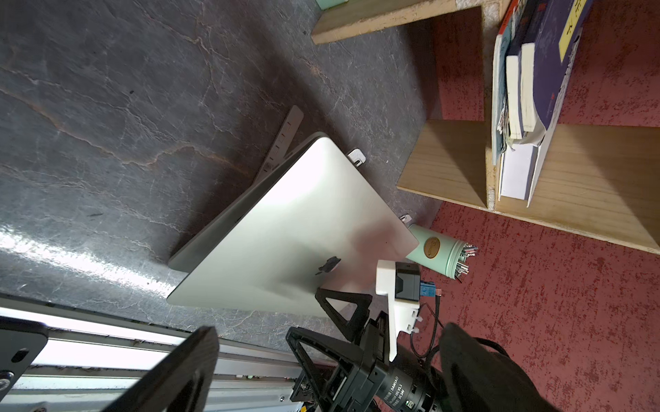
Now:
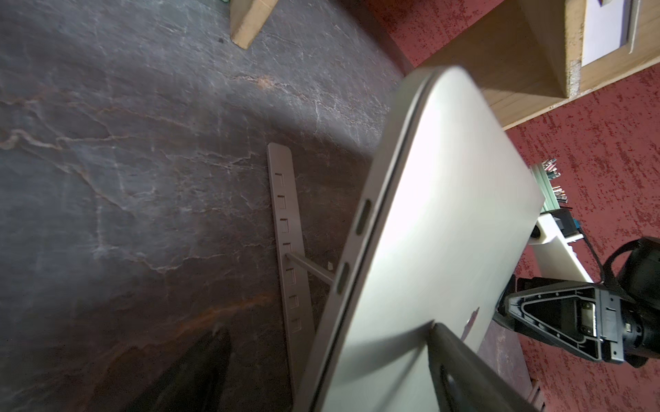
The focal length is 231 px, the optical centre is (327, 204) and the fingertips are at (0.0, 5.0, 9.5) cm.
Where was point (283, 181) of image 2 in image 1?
[289, 128]
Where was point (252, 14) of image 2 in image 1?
[340, 30]
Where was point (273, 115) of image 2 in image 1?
[307, 90]
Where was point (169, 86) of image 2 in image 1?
[263, 46]
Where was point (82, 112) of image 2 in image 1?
[223, 41]
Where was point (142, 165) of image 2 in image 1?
[232, 78]
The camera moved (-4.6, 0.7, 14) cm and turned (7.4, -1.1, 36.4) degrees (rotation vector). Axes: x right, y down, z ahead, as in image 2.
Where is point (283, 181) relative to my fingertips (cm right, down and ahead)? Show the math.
Match in image 1: (289, 128)
Lens distortion: small, but non-square pixels can throw off triangulation
Depth by eye: about 18.1 cm
Right of the camera: about -3.5 cm
Down from the camera: about -1.6 cm
Offset = (right, down, depth) - fingertips = (-3.5, -1.6, 18.1) - (0.0, 5.0, 9.5) = (-3.5, -6.6, 8.6) cm
Is that point where the fingertips would close? no
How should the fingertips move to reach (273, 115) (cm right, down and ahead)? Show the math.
Match in image 1: (307, 90)
Lens distortion: small, but non-square pixels can throw off triangulation
Depth by eye: about 20.1 cm
Right of the camera: about -4.8 cm
Down from the camera: about -7.2 cm
Offset = (right, down, depth) - fingertips = (-4.8, -7.2, 20.1) - (0.0, 5.0, 9.5) = (-4.8, -12.2, 10.6) cm
Is that point where the fingertips would close? no
